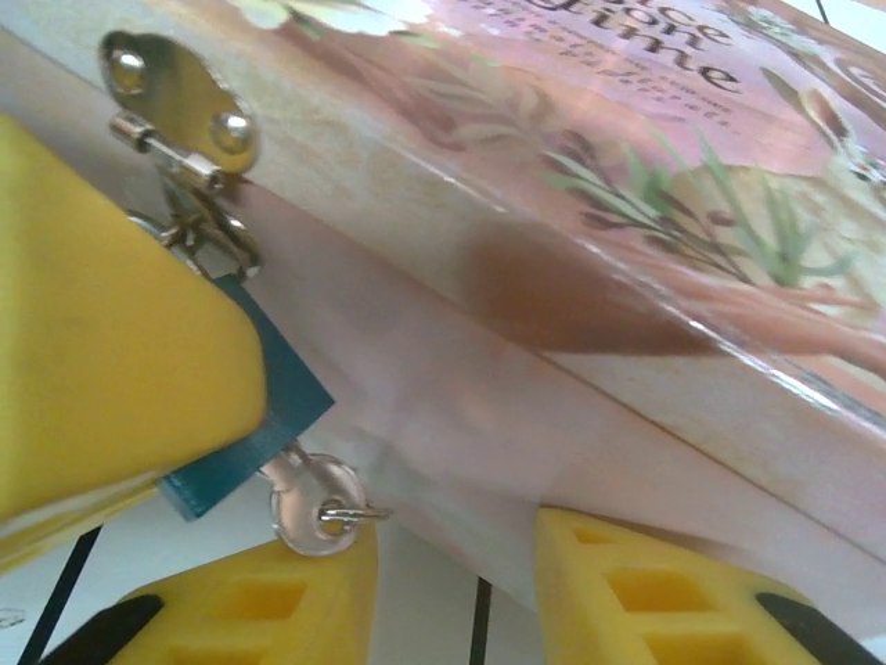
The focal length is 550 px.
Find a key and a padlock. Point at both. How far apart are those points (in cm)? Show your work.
Key: at (317, 507), depth ≈ 7.4 cm
Padlock: at (287, 395), depth ≈ 7.3 cm
Gap in the image plane ≈ 1.6 cm
Depth gap = 7.4 − 7.3 = 0.1 cm
Distance = √(gap in the image plane² + depth gap²) = √(1.6² + 0.1²) = 1.6 cm
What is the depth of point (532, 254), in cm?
5.9
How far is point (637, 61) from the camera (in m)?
0.088
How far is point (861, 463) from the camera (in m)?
0.062
